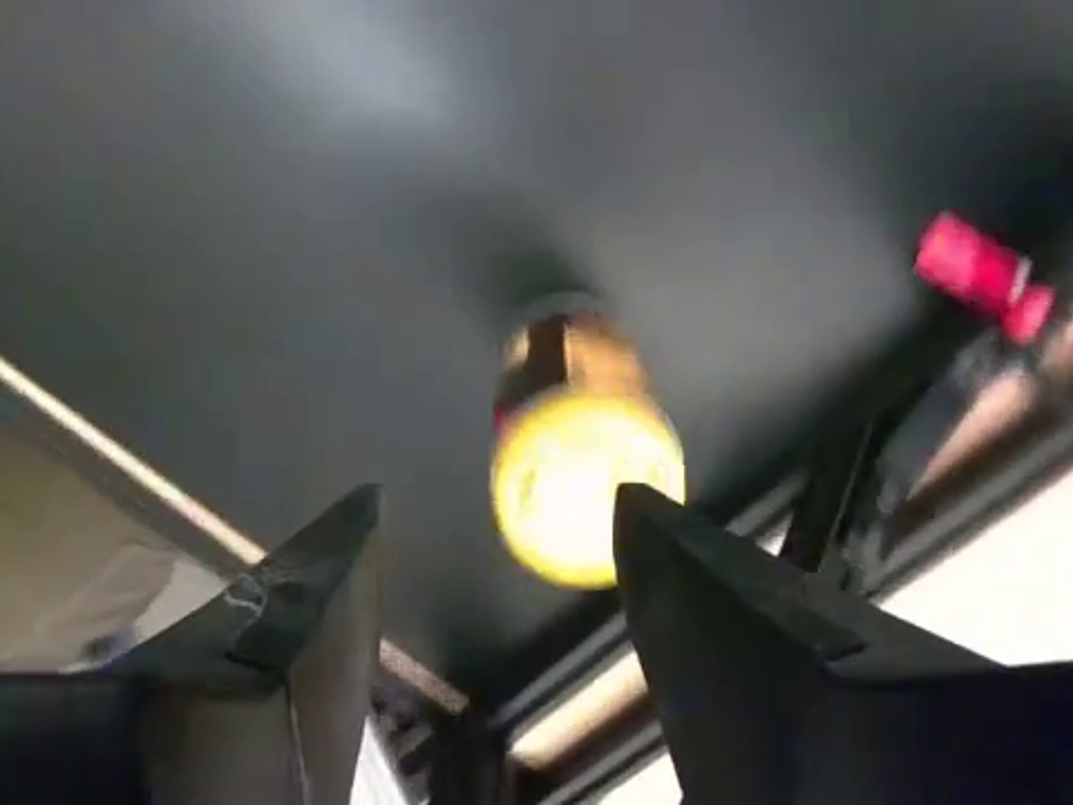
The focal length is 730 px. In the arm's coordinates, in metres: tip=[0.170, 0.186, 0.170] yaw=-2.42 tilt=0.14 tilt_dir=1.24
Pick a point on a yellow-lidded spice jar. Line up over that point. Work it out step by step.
Yellow-lidded spice jar: at (582, 457)
Where the gripper would land: (537, 249)
Offset right in the picture ~ 0.014 m
Offset up in the picture ~ -0.025 m
Picture right, in the arm's axes = (cos(yaw), sin(yaw)) = (cos(-2.42), sin(-2.42)) = (-0.751, -0.661)
Picture up, in the arm's axes = (-sin(yaw), cos(yaw)) = (0.661, -0.751)
Move = offset right * picture right + offset up * picture up = 0.014 * (-0.751, -0.661) + (-0.025) * (0.661, -0.751) = (-0.027, 0.010) m
Goal = tip + move = (0.170, 0.186) + (-0.027, 0.010) = (0.143, 0.196) m
Length of the move = sqrt((-0.027)**2 + 0.010**2) = 0.029 m
Lined up already (within 0.02 m)? 0.029 >= 0.02, so no
